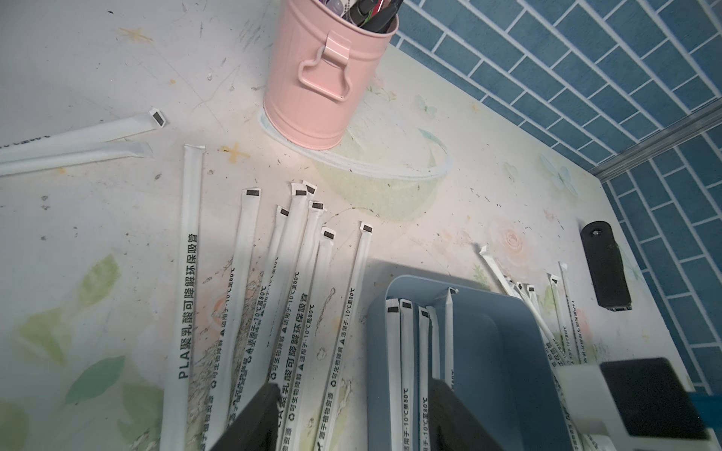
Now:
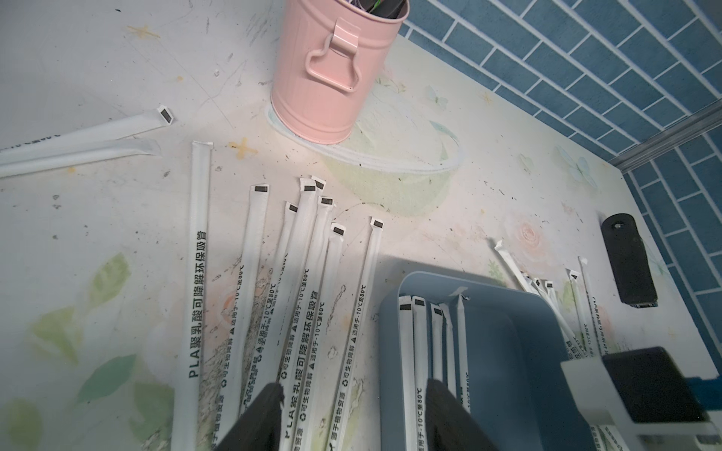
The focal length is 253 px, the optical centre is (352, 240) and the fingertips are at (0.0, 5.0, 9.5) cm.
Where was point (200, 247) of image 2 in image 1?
[191, 249]
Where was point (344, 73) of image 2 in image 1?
[336, 83]
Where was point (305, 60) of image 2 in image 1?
[298, 69]
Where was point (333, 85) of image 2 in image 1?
[325, 93]
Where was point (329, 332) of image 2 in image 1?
[318, 333]
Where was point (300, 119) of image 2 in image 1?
[292, 125]
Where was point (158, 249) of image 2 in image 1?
[149, 251]
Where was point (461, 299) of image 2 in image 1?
[447, 302]
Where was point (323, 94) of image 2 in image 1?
[315, 102]
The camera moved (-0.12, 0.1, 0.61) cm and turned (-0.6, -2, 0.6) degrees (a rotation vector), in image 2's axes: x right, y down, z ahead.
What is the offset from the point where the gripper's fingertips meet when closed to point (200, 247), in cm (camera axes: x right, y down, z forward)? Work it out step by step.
In image 1: (191, 249)
Lens distortion: small
Without the rotation = (191, 249) rotated by (0.6, 2, -0.6) degrees = (203, 248)
Parallax in x = 203 − 200 = 3 px, too small to triangulate
Estimated depth ≈ 18.0 cm
Right of the camera = (x − centre x) × depth / focal length = (200 − 352) × 18.0 / 253 = -10.8 cm
Down from the camera = (y − centre y) × depth / focal length = (247 − 240) × 18.0 / 253 = 0.5 cm
From the fingertips = (right, down, depth) − fingertips = (-10.8, 0.5, 18.0) − (0.0, 5.0, 9.5) = (-10.8, -4.5, 8.5) cm
Between the fingers? no
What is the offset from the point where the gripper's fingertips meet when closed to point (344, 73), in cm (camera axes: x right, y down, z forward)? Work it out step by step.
In image 1: (336, 83)
Lens distortion: small
Without the rotation = (336, 83) rotated by (0.6, 2, -0.6) degrees = (343, 80)
Parallax in y = 80 − 73 = 7 px, too small to triangulate
Estimated depth ≈ 20.2 cm
Right of the camera ≈ -0.6 cm
Down from the camera ≈ -12.6 cm
From the fingertips = (right, down, depth) − fingertips = (-0.6, -12.6, 20.2) − (0.0, 5.0, 9.5) = (-0.6, -17.6, 10.7) cm
Between the fingers? no
